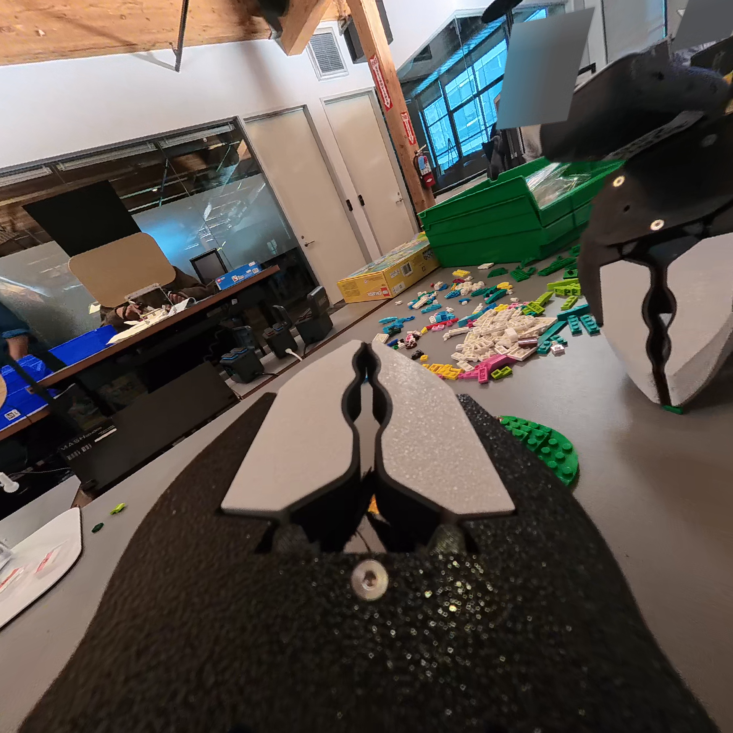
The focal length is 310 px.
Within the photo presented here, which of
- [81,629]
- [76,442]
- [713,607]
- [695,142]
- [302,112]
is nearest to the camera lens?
[713,607]

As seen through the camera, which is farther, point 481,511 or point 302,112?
point 302,112

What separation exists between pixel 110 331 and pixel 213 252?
1023 mm

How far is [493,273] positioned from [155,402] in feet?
2.041

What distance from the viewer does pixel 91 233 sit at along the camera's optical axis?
1.261 m

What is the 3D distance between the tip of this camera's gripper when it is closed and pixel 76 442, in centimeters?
58.8

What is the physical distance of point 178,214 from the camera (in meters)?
3.352

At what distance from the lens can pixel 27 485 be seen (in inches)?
57.32

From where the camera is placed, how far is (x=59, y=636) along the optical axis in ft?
0.738

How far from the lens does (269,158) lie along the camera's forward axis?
12.498ft

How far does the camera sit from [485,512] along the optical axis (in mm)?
64

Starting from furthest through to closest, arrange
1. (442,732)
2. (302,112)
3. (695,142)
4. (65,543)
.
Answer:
1. (302,112)
2. (65,543)
3. (695,142)
4. (442,732)

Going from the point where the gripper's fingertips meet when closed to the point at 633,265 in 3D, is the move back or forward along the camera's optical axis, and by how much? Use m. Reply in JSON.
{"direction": "forward", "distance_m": 0.047}

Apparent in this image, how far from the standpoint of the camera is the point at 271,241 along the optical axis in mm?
3960

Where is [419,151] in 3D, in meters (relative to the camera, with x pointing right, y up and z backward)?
(0.584, 2.354, -3.371)

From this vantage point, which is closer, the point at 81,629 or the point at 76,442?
the point at 81,629

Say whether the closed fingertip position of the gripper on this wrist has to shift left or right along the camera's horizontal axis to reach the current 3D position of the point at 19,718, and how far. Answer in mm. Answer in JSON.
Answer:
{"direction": "left", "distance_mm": 206}

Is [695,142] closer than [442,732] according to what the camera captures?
No

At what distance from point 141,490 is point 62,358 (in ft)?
5.591

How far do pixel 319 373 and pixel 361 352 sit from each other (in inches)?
0.80

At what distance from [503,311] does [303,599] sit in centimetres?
37.9

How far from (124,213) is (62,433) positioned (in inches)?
40.13

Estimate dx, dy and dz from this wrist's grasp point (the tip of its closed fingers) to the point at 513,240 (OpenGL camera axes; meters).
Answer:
(0.239, 0.196, -0.356)

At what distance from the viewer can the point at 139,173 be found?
3177 mm

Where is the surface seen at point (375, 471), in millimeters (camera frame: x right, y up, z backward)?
(2, -25, -75)

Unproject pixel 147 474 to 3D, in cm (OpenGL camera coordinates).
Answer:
(-28.7, -14.2, -40.4)

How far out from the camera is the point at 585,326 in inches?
11.23
